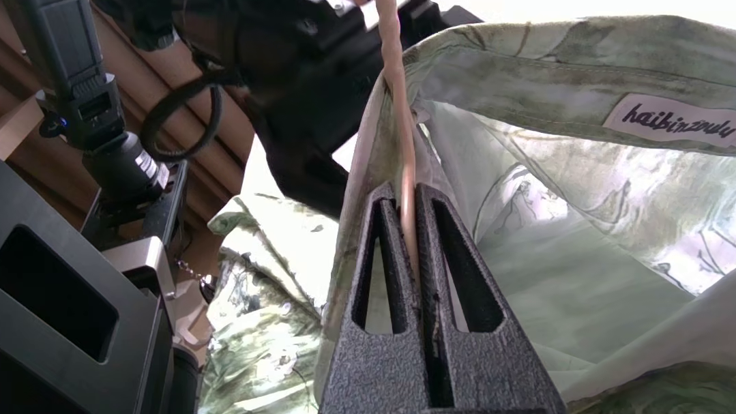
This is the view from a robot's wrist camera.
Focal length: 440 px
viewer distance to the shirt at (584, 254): 29.7 cm.
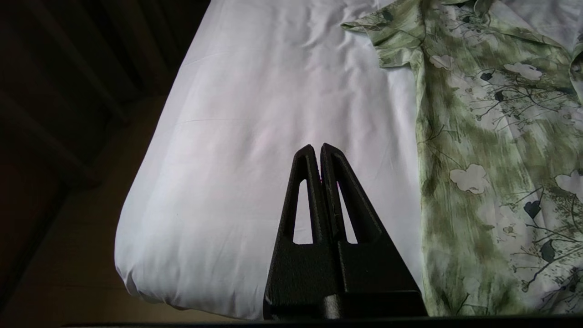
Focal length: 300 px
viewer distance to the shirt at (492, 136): 37.8 cm.
